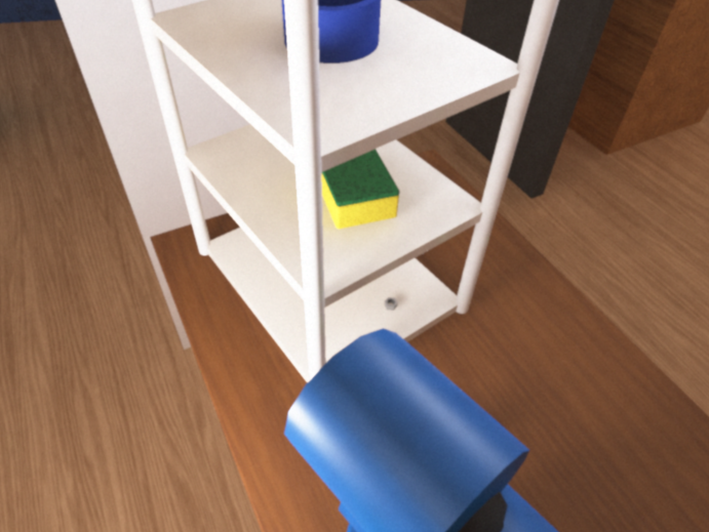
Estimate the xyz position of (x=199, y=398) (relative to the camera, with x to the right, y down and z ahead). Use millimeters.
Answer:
(-427, 365, 1491)

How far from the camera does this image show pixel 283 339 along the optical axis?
2.324 feet

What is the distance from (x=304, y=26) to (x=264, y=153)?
1.254 ft

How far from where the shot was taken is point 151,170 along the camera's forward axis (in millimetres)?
1150

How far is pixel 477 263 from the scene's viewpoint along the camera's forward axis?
0.69m

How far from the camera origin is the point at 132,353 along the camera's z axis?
1583 mm

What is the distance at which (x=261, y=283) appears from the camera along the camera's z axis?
2.534ft

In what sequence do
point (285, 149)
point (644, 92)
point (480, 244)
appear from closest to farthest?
1. point (285, 149)
2. point (480, 244)
3. point (644, 92)

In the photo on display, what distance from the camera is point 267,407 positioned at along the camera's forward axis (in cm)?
65.9

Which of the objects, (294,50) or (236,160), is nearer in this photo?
(294,50)

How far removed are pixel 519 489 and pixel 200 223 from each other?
536mm

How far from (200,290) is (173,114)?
0.829 feet

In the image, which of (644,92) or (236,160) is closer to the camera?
(236,160)

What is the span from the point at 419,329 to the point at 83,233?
62.75 inches

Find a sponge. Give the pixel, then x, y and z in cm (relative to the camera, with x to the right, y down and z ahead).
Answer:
[360,191], at (0.6, -8.1, 59.0)

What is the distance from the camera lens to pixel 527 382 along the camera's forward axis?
0.69m

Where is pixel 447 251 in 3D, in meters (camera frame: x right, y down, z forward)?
(0.143, -0.022, 0.845)

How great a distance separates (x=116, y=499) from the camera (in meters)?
1.30
